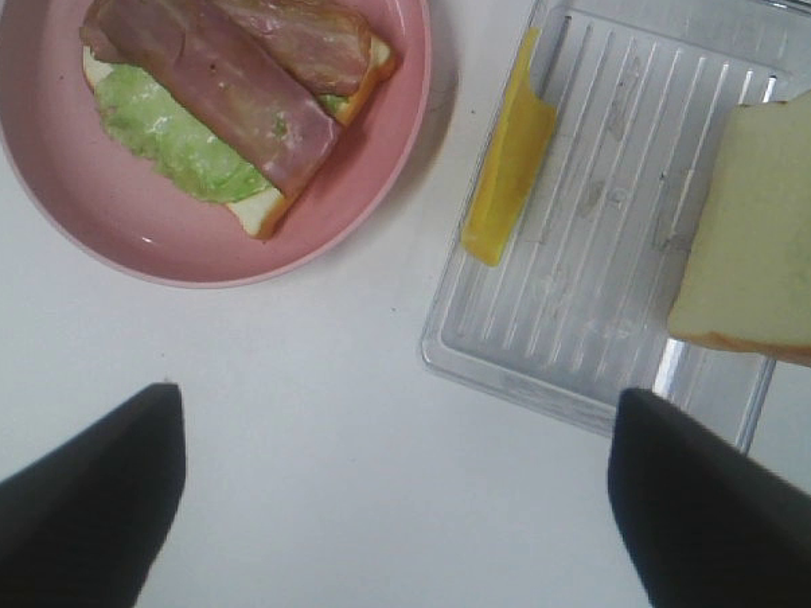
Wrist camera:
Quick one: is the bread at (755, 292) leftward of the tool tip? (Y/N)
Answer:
N
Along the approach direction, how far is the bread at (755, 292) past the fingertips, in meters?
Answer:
roughly 0.13 meters
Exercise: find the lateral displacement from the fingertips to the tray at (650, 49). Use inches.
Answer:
5 inches to the right
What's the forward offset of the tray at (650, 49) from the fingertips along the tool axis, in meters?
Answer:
roughly 0.23 meters
